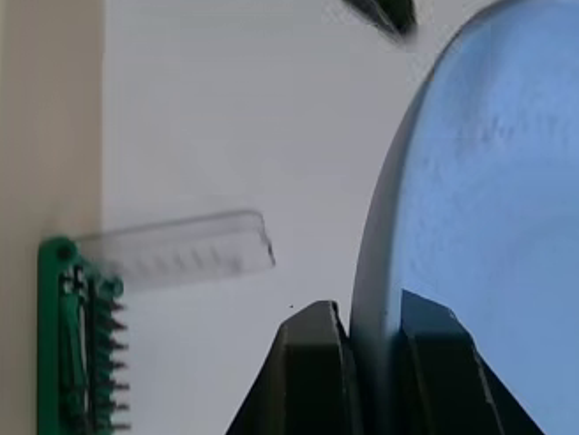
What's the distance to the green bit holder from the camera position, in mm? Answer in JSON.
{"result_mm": 476}
